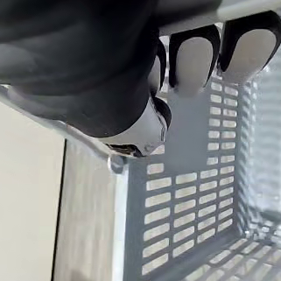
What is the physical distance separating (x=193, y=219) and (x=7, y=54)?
0.256 m

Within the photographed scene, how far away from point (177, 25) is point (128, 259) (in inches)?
7.91

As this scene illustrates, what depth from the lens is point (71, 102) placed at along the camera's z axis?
69 millimetres

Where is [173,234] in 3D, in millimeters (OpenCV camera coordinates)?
(32, 89, 260)

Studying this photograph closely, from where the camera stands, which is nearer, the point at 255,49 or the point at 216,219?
the point at 255,49

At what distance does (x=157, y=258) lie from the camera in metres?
0.255

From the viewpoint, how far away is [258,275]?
255mm

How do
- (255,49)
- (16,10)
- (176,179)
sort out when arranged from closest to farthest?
(16,10) < (255,49) < (176,179)

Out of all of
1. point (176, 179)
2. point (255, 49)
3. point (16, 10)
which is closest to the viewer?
point (16, 10)

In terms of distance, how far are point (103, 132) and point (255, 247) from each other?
276mm

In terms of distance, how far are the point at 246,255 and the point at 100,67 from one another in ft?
0.945

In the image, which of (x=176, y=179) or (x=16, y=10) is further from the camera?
(x=176, y=179)

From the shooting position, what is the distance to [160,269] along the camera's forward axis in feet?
0.829

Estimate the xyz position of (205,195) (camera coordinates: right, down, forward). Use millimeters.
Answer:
(69, 58, 284)

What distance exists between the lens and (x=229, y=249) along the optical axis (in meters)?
0.291

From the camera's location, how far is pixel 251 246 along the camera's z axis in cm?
29.8

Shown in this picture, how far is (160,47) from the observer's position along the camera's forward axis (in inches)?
3.41

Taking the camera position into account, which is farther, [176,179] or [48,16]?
[176,179]

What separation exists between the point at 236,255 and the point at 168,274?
0.080 meters

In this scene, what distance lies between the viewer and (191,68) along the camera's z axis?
3.86 inches

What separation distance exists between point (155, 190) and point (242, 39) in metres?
0.167

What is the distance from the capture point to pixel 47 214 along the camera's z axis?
2.123m

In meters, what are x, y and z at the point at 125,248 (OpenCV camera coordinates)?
(-0.012, 0.087, 0.222)
